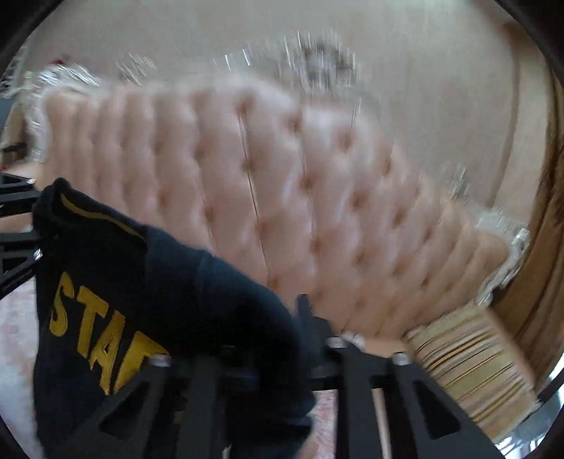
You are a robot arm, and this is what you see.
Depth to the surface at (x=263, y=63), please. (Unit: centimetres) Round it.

approx. 49 cm

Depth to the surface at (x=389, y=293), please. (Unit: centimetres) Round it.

approx. 57 cm

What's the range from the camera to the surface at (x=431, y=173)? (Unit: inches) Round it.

approx. 25 in

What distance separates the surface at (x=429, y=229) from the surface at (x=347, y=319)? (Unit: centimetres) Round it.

approx. 37 cm

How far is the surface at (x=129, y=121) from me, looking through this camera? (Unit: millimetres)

approx. 418 mm

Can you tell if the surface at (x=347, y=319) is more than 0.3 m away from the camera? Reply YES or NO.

YES

